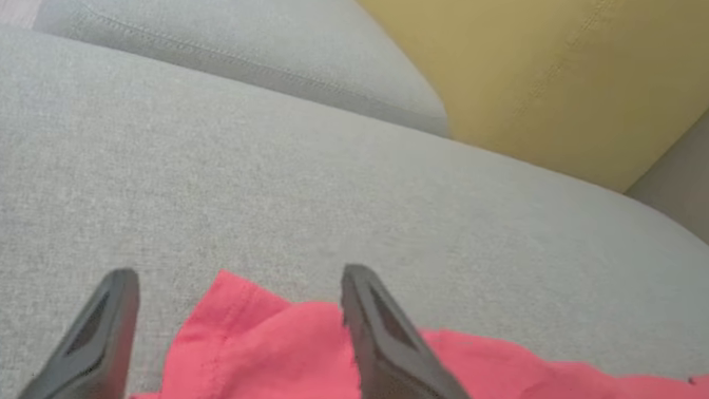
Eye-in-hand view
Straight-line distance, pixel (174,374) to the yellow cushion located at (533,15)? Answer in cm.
76.5
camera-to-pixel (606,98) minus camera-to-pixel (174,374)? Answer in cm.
63.9
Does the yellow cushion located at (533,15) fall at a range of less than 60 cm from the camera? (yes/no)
no
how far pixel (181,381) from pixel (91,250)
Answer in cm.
8.1
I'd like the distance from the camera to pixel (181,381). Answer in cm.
15.7
